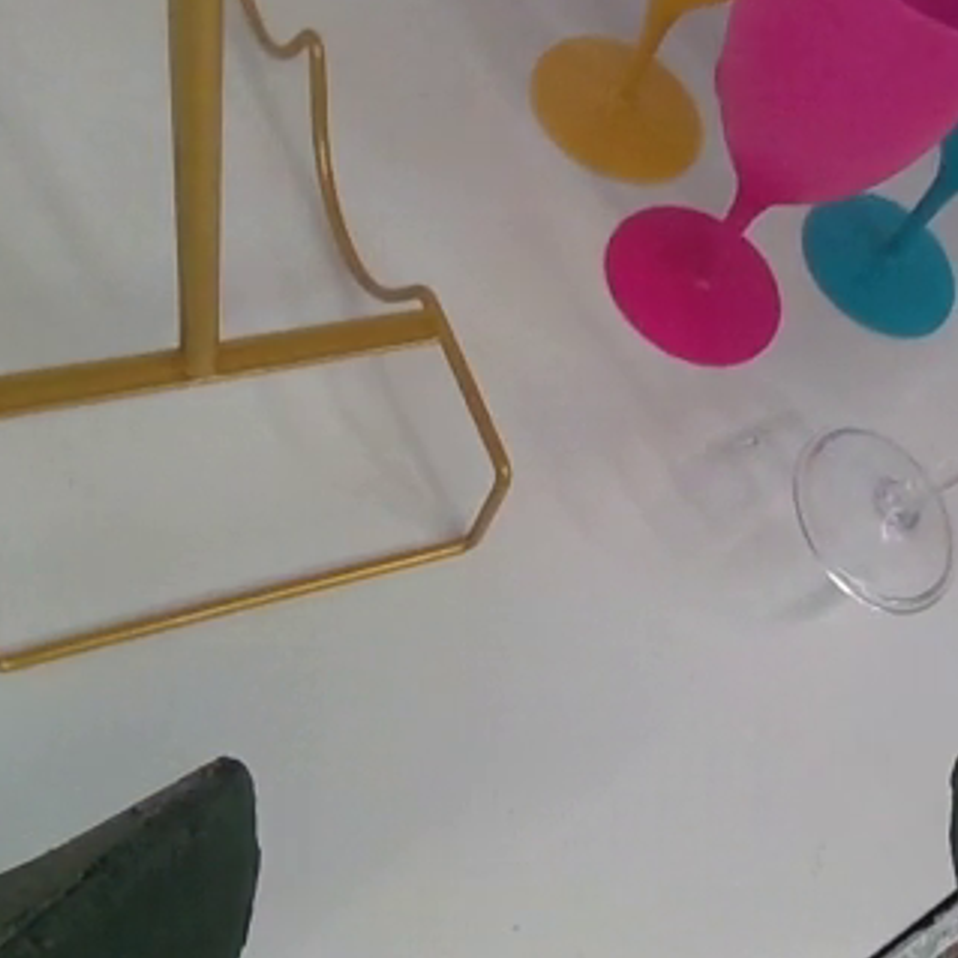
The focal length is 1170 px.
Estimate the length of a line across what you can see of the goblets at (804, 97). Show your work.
Physical span ≈ 6.8 cm
Edges: (725, 28), (894, 176)
Span in the image = √((894 − 725)² + (176 − 28)²) = 225 px
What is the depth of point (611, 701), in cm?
38.6
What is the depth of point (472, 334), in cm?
41.9
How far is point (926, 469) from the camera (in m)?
0.471
